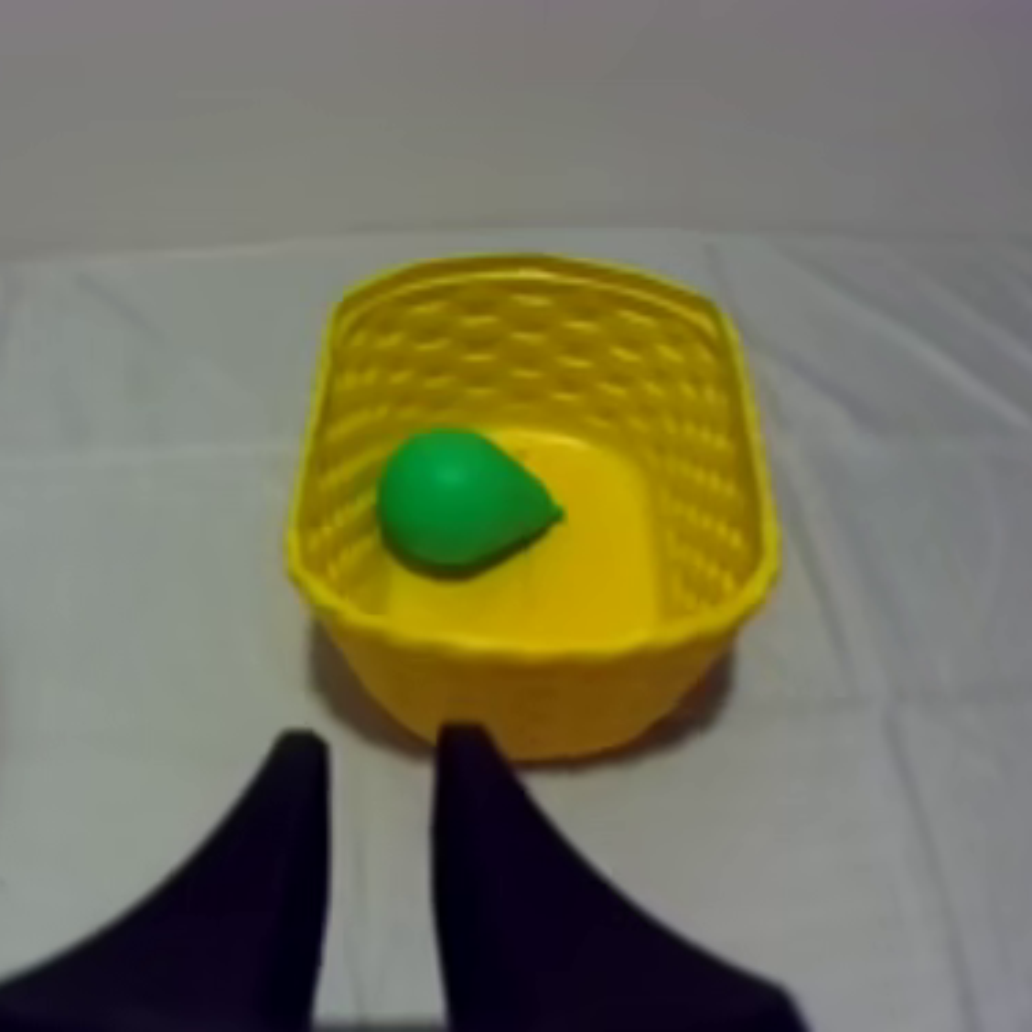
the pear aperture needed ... 67 mm
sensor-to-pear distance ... 458 mm
